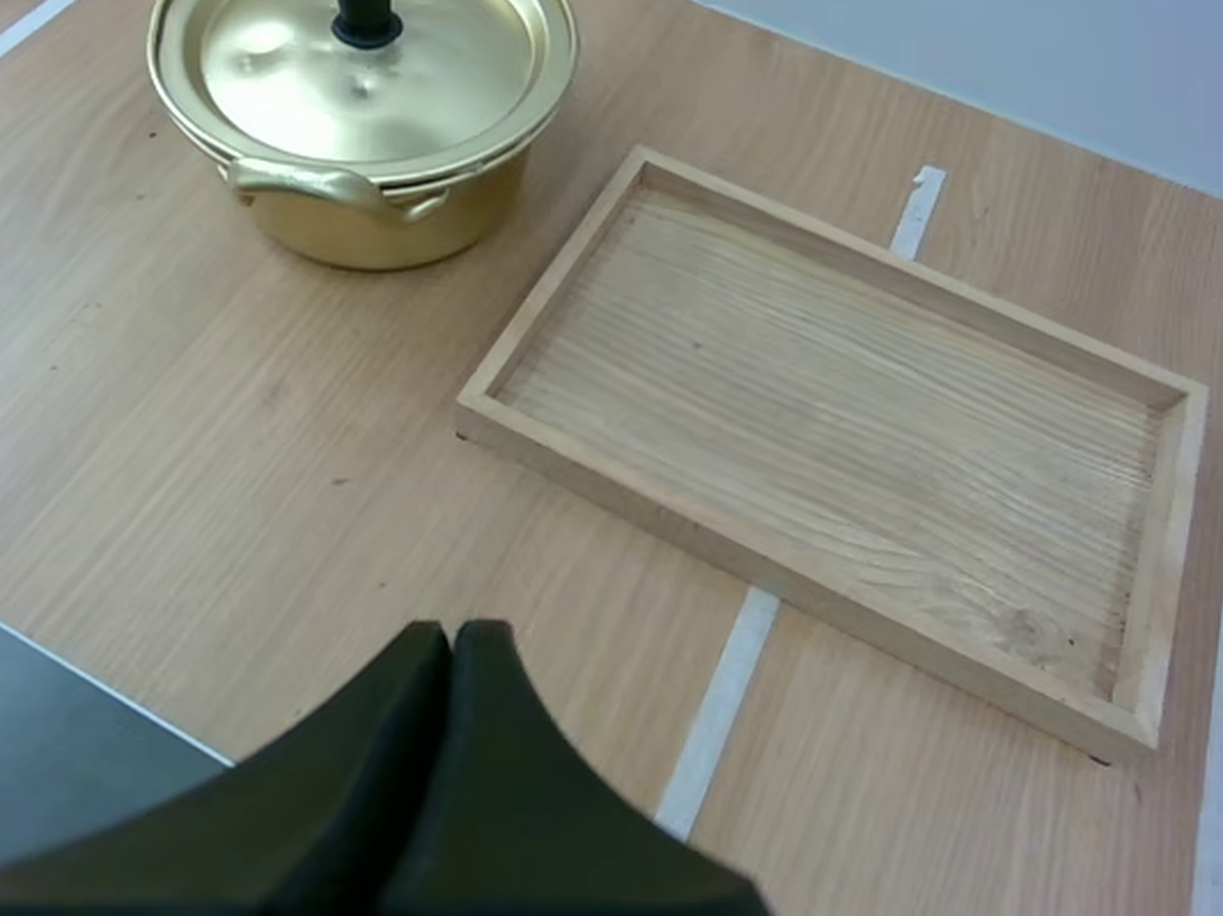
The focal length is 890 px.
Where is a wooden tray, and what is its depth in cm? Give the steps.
Pixel: (909, 455)
Opposite edges: (547, 273), (1178, 586)
Size in the image = sqrt((1178 - 547)^2 + (586 - 273)^2) = 704 px
True size ≈ 25.9 cm
Depth = focal length * true size / size in the image = 890 * 25.9 / 704 = 32.7 cm
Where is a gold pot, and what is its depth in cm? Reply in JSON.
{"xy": [363, 58], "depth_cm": 34.4}
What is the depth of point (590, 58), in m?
0.47
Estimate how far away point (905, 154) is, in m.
0.45
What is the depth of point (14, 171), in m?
0.40
